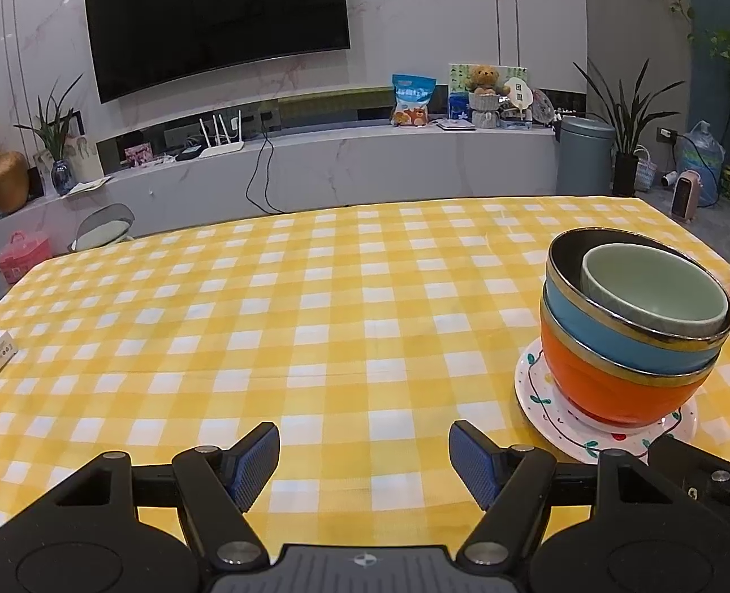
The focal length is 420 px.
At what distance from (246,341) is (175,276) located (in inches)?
7.49

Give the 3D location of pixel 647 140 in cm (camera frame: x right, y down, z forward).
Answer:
(149.0, -86.3, 177.1)

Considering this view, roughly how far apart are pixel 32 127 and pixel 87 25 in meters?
0.600

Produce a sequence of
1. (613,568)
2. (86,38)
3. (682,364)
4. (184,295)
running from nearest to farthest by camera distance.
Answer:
(613,568), (682,364), (184,295), (86,38)

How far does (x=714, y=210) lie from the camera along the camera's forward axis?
5.291 feet

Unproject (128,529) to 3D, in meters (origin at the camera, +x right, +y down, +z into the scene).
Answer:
(-0.041, 0.039, 0.056)

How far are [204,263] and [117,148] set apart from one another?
67.63 inches

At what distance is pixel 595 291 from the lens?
0.181 metres

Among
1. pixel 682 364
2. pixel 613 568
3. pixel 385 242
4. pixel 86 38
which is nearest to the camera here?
pixel 613 568

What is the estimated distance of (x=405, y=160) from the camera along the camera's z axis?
1.631 metres

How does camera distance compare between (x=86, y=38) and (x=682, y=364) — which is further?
(x=86, y=38)

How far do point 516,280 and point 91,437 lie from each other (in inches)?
16.20

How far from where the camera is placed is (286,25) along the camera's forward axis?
4.726 feet

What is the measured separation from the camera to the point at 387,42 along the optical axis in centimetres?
157.4

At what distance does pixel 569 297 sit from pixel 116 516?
0.644ft

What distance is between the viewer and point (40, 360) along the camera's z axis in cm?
35.5

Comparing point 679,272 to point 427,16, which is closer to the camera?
point 679,272

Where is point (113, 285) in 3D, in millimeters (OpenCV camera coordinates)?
(-326, -20, 482)

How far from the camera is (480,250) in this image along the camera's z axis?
1.530 feet

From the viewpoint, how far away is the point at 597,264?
0.665 feet

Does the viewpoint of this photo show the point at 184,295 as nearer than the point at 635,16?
Yes

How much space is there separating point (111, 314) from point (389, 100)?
1624 millimetres

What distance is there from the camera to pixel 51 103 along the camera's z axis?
59.59 inches
